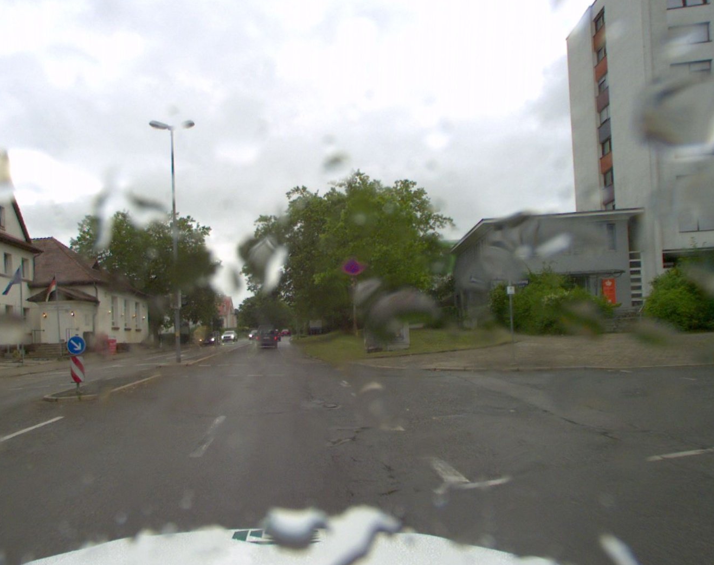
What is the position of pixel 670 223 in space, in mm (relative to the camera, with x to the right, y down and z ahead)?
(21365, -3844, 41752)

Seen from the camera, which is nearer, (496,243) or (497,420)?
(497,420)

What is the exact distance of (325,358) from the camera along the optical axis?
25.0 metres

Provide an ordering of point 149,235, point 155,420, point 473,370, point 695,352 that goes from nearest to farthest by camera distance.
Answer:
point 155,420 < point 473,370 < point 695,352 < point 149,235

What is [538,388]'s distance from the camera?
1248 centimetres

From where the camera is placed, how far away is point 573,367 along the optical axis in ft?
56.4

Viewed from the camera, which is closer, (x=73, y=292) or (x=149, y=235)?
(x=73, y=292)

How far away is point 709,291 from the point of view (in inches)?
1060

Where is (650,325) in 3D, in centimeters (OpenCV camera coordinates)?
(1414, 222, 2883)

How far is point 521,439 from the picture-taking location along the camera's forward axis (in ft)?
23.7

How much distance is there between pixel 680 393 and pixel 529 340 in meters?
16.5

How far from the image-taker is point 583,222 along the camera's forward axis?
43234 millimetres

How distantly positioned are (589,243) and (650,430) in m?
37.6

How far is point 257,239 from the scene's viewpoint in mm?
42688

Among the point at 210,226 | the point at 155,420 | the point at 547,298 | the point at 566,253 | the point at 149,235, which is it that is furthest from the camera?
the point at 210,226

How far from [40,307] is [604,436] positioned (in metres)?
35.3

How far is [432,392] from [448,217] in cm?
4701

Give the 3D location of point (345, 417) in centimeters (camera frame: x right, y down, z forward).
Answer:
(-25, 228, 895)

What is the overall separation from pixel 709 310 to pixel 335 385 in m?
20.8

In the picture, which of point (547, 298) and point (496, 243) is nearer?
point (547, 298)

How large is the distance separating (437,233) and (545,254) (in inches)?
675

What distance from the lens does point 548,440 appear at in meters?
7.15

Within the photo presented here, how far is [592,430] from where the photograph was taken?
25.8 ft
